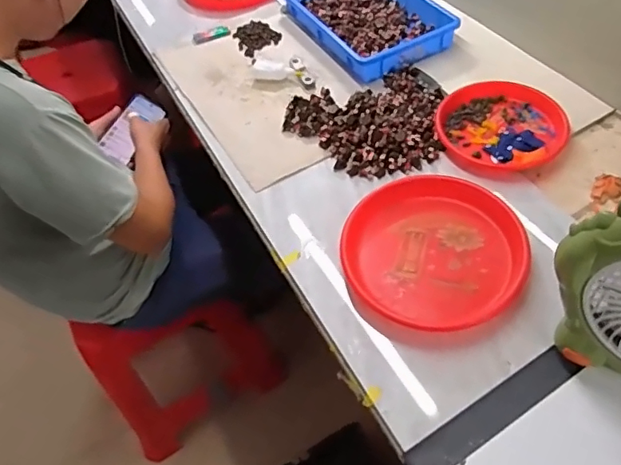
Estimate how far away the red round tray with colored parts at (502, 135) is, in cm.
84.3
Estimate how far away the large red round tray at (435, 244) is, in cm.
70.5
